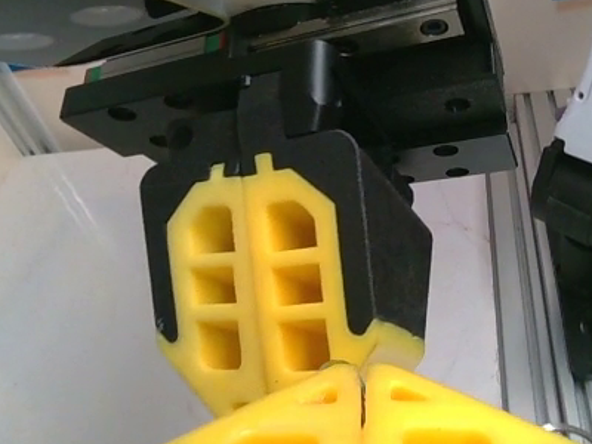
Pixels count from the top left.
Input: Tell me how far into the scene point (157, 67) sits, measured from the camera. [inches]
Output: 5.5 in
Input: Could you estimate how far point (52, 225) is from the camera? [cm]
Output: 78.9 cm
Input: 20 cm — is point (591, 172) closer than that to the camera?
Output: no
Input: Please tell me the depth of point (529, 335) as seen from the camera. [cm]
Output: 48.7 cm
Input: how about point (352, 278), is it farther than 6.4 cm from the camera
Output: yes
